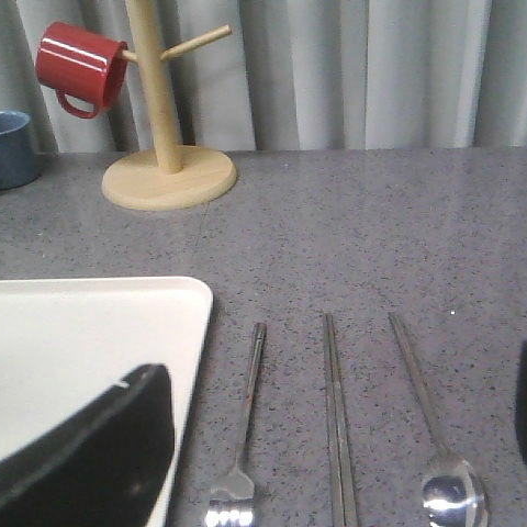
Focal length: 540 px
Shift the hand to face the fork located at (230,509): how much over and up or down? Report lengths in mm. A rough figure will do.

left: 64 mm, then down: 171 mm

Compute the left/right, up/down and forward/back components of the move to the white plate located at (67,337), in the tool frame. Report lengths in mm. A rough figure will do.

left: 210 mm, then down: 136 mm, then forward: 265 mm

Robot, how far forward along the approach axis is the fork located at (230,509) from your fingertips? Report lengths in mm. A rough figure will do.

135 mm

